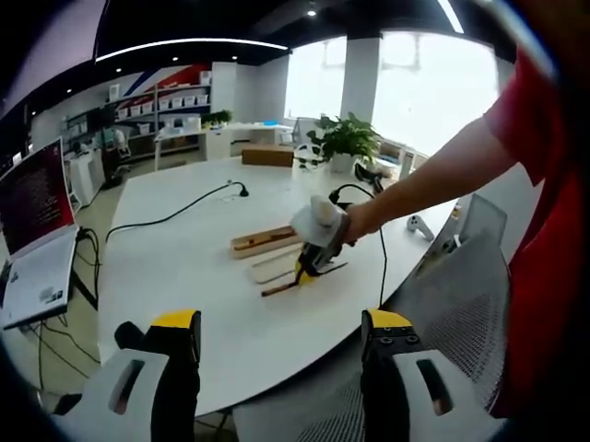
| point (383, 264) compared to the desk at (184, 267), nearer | the desk at (184, 267) |
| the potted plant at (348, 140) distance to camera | 98.5 cm |
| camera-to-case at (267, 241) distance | 49.6 cm |
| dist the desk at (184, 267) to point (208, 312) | 14.0 cm |
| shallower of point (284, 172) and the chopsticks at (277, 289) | the chopsticks at (277, 289) |
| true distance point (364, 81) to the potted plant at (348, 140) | 228.9 cm |
